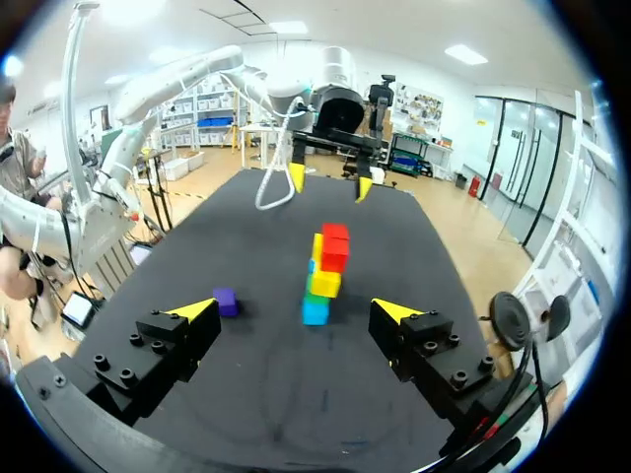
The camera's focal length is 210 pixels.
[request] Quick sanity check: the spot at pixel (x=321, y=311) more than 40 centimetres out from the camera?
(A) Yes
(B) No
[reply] B
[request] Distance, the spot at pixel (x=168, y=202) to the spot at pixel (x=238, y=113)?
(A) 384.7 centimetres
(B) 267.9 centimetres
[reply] B
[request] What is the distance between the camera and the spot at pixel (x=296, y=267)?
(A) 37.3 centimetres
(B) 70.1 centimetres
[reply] A
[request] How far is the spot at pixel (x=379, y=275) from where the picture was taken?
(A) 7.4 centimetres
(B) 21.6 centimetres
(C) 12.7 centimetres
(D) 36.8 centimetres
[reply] D
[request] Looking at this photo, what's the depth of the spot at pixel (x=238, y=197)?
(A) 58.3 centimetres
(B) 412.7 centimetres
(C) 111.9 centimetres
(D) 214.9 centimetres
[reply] A
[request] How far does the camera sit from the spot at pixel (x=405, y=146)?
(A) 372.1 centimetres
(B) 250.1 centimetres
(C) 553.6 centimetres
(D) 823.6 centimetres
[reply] A
